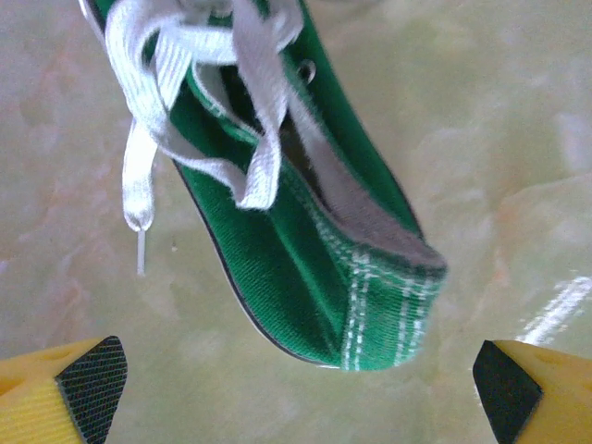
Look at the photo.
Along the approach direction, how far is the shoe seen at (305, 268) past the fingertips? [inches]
0.5 inches
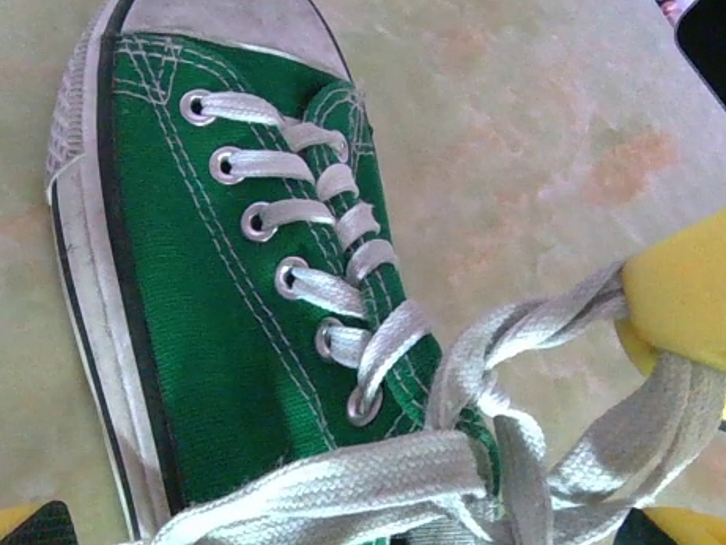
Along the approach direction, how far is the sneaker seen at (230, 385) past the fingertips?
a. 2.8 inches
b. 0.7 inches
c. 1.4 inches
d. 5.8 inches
c. 1.4 inches
